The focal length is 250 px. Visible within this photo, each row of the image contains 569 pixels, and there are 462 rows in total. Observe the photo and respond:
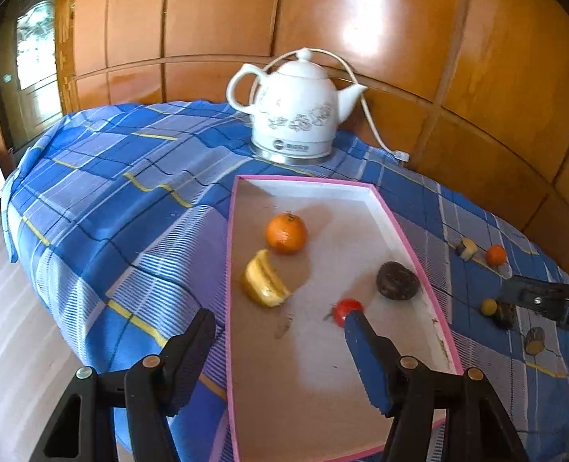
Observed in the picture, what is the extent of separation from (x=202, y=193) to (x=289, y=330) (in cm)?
21.0

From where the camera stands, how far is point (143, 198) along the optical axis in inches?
10.39

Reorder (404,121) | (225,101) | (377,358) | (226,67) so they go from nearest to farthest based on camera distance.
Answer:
(377,358), (404,121), (226,67), (225,101)

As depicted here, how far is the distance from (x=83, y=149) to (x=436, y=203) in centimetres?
76.5

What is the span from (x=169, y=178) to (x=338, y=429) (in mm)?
351

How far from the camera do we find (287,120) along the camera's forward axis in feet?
1.14

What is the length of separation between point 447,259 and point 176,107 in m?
0.73

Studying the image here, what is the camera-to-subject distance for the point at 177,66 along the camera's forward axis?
55.9cm

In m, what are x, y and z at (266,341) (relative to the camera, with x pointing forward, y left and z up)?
(0.177, 0.014, -0.086)

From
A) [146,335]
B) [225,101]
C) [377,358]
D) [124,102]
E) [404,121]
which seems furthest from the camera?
[124,102]

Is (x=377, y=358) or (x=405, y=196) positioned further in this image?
(x=405, y=196)

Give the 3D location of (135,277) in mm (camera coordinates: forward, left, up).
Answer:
(203, 145, -43)

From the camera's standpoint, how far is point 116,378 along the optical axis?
0.06m

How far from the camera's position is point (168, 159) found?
35.2cm

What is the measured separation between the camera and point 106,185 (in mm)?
310

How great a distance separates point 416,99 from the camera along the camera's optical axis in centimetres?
41.1

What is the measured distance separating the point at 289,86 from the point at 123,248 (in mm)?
315

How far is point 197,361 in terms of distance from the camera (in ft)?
0.27

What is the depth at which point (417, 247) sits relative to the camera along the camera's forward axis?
29.3 cm

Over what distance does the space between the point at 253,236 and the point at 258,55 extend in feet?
1.60

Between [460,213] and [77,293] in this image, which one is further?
[460,213]

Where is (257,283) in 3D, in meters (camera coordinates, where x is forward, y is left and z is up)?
(0.191, 0.021, -0.041)

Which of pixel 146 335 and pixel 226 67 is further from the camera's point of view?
pixel 226 67
